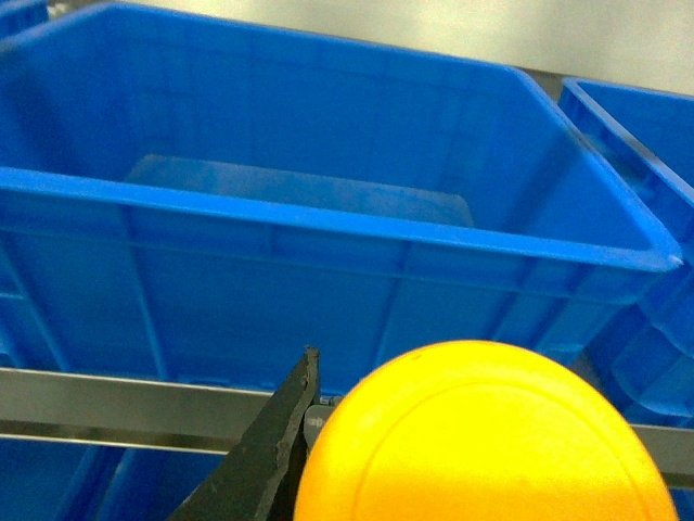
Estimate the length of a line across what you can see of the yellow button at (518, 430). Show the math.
Physical span ≈ 5.1 cm
Endpoints: (321, 430), (632, 430)
Span in the image = 632 - 321 = 311 px
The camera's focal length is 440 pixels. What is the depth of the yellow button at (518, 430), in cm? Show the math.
Depth = focal length · physical span / span in the image = 440 · 5.1 / 311 = 7.2 cm
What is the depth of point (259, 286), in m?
0.232
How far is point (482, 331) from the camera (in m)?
0.256
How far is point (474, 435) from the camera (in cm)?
6.6
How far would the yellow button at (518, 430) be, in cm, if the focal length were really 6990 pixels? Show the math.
Depth = focal length · physical span / span in the image = 6990 · 5.1 / 311 = 114.6 cm
